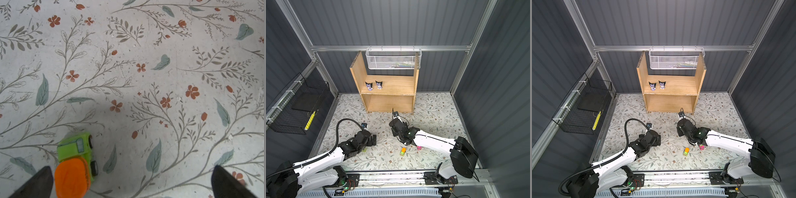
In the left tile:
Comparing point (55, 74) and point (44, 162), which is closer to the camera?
point (44, 162)

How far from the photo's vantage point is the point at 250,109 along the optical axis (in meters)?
0.195

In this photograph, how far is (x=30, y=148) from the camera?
16.9cm

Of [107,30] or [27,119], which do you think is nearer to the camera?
[27,119]

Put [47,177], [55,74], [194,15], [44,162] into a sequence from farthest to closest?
[194,15] → [55,74] → [44,162] → [47,177]

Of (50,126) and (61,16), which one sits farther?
(61,16)

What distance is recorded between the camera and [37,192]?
0.085 meters

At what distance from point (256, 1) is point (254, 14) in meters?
0.027

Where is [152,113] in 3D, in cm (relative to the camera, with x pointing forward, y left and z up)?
(18.6, -2.4, -1.5)

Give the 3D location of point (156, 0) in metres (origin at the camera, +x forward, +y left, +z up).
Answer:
(0.224, -0.036, 0.136)

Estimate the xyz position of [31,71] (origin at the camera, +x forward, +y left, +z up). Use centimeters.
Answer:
(18.8, 11.9, 3.1)

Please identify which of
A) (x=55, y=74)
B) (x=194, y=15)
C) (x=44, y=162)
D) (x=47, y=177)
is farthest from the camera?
(x=194, y=15)

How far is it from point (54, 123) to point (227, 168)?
19.1 centimetres

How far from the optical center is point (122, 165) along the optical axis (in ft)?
0.564

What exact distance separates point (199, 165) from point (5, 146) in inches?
7.94

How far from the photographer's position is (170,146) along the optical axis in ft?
0.589

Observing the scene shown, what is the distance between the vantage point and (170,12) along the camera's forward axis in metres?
0.221

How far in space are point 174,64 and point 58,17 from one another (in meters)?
0.165

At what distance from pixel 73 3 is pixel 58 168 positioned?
0.196m

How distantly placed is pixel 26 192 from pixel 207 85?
19.5cm

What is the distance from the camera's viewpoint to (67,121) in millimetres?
178

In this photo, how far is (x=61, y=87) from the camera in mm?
186

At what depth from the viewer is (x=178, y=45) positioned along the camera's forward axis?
0.209 m
